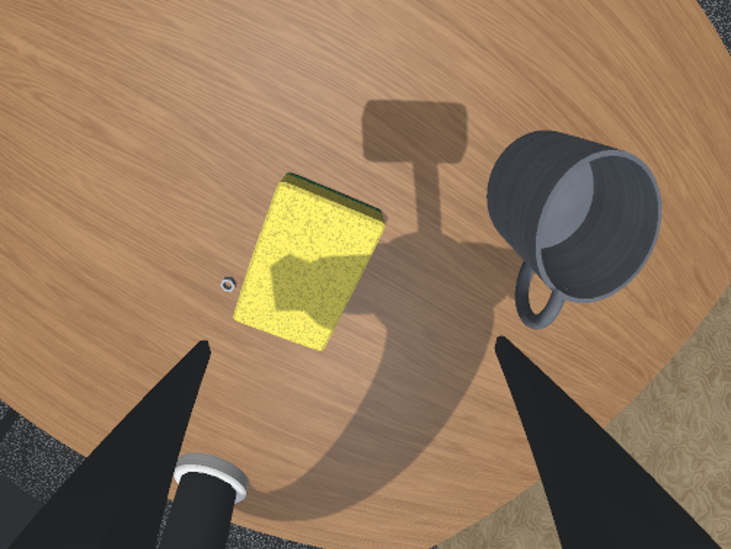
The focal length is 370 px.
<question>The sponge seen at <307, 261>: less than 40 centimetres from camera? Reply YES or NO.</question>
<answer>YES.</answer>
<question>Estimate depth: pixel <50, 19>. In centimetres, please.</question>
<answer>15.6</answer>
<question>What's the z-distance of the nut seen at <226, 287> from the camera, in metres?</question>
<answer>0.259</answer>
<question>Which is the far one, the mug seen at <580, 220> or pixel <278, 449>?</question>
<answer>pixel <278, 449></answer>
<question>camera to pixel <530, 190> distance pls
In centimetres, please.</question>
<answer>17.8</answer>
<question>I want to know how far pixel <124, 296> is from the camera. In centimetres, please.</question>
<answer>26.4</answer>
